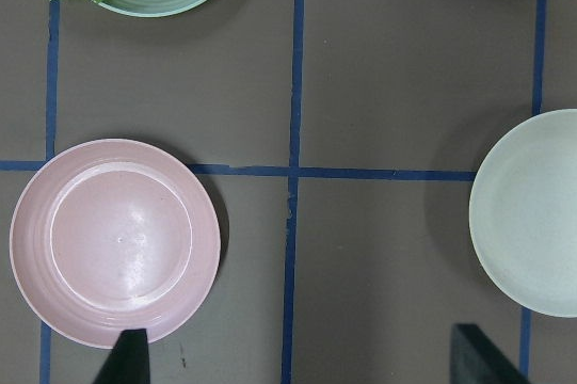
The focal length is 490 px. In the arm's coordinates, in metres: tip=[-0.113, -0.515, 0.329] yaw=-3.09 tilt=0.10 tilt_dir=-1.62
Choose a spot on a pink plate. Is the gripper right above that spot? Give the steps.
Pink plate: pixel (115, 241)
Where the gripper would land: (267, 213)
Gap right in the picture ≈ -0.152 m
Gap up in the picture ≈ -0.026 m
Picture right, in the arm's axes = (cos(yaw), sin(yaw)) = (cos(-3.09), sin(-3.09)) = (-0.999, -0.052)
Picture up, in the arm's axes = (-sin(yaw), cos(yaw)) = (0.052, -0.999)
Move = gap right × picture right + gap up × picture up = -0.152 × (-0.999, -0.052) + (-0.026) × (0.052, -0.999) = (0.150, 0.034) m
Goal = tip + move = (-0.113, -0.515) + (0.150, 0.034) = (0.037, -0.481) m
Distance to move = √(0.150² + 0.034²) = 0.154 m
Lined up (within 0.02 m)? 0.154 ≥ 0.02, so no
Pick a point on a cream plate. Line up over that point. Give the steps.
Cream plate: pixel (543, 211)
Where the gripper would land: (267, 213)
Gap right in the picture ≈ 0.276 m
Gap up in the picture ≈ -0.001 m
Picture right, in the arm's axes = (cos(yaw), sin(yaw)) = (cos(-3.09), sin(-3.09)) = (-0.999, -0.052)
Picture up, in the arm's axes = (-sin(yaw), cos(yaw)) = (0.052, -0.999)
Move = gap right × picture right + gap up × picture up = 0.276 × (-0.999, -0.052) + (-0.001) × (0.052, -0.999) = (-0.276, -0.013) m
Goal = tip + move = (-0.113, -0.515) + (-0.276, -0.013) = (-0.389, -0.528) m
Distance to move = √((-0.276)² + (-0.013)²) = 0.276 m
Lined up before the move (within 0.02 m)? 0.276 ≥ 0.02, so no
